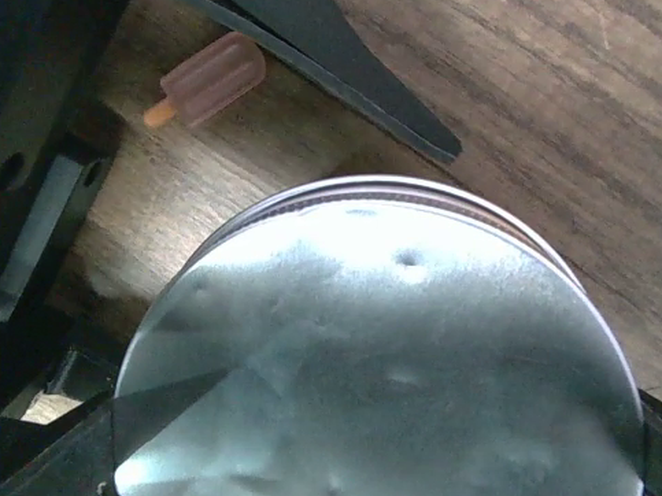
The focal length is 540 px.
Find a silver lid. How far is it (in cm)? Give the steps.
Position in the image: (373, 372)
Edges: (124, 365), (627, 368)
Apparent size = √((627 − 124)² + (368 − 365)²) = 503 px
Physical size ≈ 7.5 cm
Distance = focal length × physical size ÷ apparent size = 540 × 7.5 ÷ 503 = 8.1 cm
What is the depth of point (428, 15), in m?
0.14
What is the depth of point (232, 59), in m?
0.14
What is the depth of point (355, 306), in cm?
7.7
